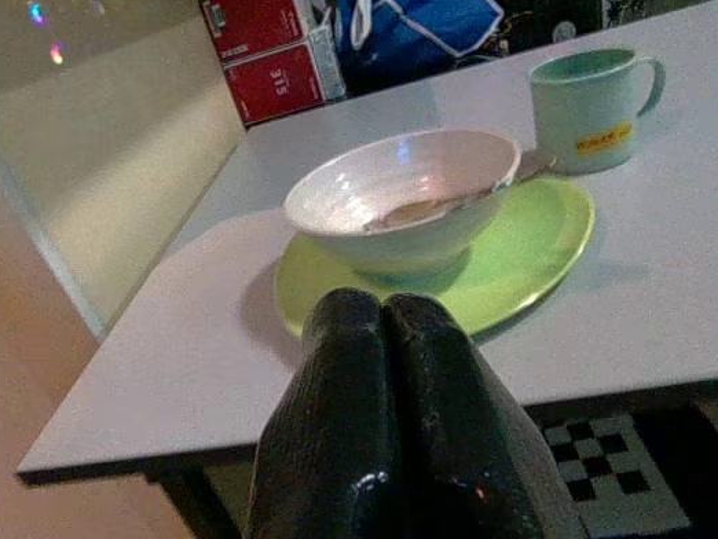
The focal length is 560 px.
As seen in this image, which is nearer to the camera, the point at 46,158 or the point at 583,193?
the point at 583,193

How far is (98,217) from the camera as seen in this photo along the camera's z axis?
19.87 inches

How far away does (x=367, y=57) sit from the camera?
90.6 cm

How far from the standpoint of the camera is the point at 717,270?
30.5 centimetres

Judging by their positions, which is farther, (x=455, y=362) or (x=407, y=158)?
(x=407, y=158)

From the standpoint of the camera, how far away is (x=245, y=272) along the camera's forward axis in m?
0.440

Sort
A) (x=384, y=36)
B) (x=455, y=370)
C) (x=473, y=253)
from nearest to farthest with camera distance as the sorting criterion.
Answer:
1. (x=455, y=370)
2. (x=473, y=253)
3. (x=384, y=36)

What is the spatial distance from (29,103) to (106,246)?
13.5cm

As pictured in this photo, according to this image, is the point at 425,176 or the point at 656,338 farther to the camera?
the point at 425,176

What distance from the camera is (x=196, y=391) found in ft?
1.083

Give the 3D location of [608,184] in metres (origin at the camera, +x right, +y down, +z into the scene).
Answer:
(0.178, -0.061, 0.408)

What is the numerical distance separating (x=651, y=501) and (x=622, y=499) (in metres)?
0.031

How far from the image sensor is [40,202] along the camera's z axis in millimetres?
439

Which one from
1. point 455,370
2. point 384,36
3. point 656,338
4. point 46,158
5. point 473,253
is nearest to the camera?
point 455,370

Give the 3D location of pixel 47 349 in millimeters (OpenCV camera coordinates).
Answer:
(-273, 71, 479)

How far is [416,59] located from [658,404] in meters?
0.766

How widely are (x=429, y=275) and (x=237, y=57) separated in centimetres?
68.1

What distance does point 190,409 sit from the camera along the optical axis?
1.041 feet

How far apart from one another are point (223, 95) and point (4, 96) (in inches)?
18.99

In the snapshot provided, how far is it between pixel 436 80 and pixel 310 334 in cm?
75.8

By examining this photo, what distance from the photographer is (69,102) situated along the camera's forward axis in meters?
0.501

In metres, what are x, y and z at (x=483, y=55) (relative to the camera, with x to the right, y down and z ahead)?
(0.202, -0.348, 0.919)

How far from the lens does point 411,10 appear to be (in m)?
0.884
